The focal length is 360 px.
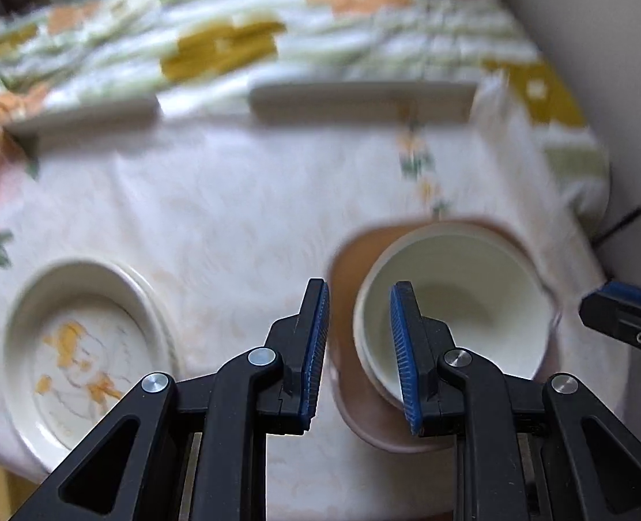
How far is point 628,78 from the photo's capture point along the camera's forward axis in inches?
20.11

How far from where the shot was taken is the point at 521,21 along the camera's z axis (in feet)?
2.861

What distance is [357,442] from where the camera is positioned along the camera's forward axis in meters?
0.245

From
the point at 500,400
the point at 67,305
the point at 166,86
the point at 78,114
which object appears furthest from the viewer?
the point at 166,86

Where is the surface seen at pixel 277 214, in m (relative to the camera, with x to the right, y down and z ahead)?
(-0.040, -0.042, 0.323)

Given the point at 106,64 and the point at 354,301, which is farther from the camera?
the point at 106,64

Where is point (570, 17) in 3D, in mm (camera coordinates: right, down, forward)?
(702, -668, 635)

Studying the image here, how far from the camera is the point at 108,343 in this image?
252 millimetres

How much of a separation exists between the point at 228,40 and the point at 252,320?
0.720 metres

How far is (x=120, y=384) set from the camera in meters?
0.242

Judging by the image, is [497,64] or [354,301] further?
[497,64]

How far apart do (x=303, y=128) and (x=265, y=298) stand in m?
0.187

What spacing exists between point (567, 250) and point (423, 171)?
0.535 feet

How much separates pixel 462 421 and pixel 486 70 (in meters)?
0.834

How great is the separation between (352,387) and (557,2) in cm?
116.2

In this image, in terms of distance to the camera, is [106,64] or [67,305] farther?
[106,64]

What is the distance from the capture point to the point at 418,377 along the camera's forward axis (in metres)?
0.076

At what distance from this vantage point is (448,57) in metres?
0.690

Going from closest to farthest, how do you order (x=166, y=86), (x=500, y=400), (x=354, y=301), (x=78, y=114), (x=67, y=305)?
(x=500, y=400) < (x=354, y=301) < (x=67, y=305) < (x=78, y=114) < (x=166, y=86)

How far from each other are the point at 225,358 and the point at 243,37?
74.9 cm

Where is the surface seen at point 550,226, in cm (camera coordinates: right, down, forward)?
(19.4, -2.3, 25.5)

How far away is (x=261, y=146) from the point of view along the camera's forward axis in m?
0.351

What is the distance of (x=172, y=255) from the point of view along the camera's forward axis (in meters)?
0.307
